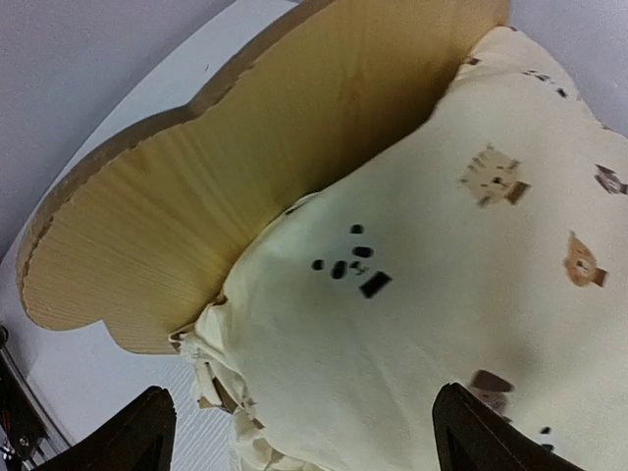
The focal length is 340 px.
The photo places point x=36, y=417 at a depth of 29.1 centimetres.
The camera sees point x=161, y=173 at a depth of 10.2 centimetres.
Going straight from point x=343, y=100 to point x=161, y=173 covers 9.0 centimetres.
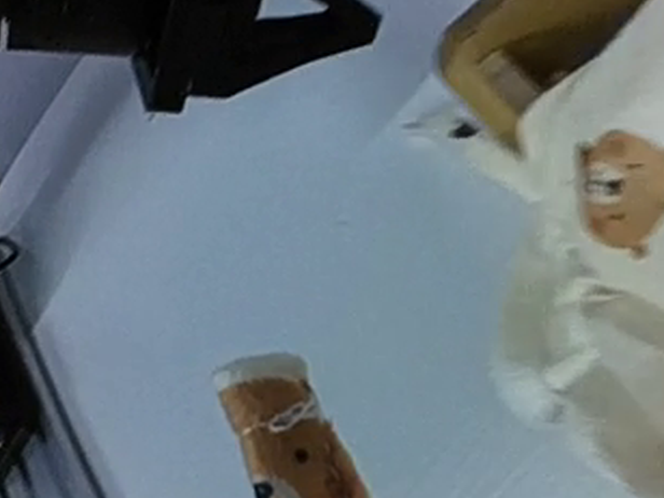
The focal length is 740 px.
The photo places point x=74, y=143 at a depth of 55.3 centimetres.
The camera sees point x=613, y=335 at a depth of 15.2 centimetres.
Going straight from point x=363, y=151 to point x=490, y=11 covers 16.3 centimetres.
